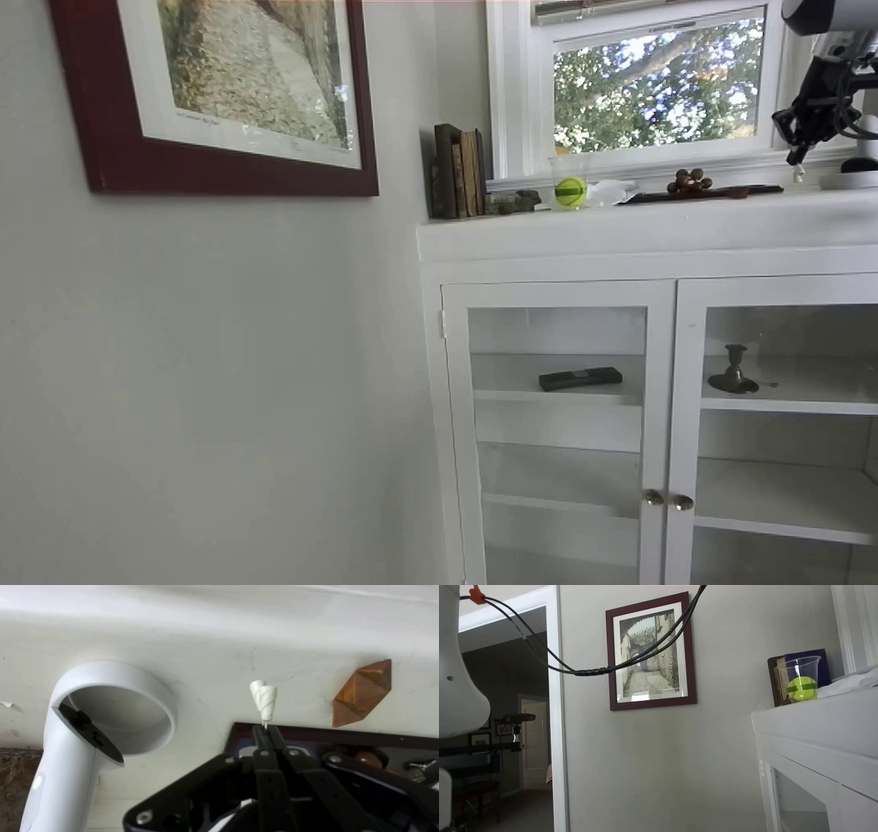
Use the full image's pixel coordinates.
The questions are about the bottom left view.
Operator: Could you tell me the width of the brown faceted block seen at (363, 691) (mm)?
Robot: 30 mm
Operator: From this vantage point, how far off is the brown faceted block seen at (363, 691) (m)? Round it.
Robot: 0.20 m
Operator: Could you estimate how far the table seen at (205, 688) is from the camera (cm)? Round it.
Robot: 20 cm
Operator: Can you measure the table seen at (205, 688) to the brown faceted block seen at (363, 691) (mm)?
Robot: 125 mm
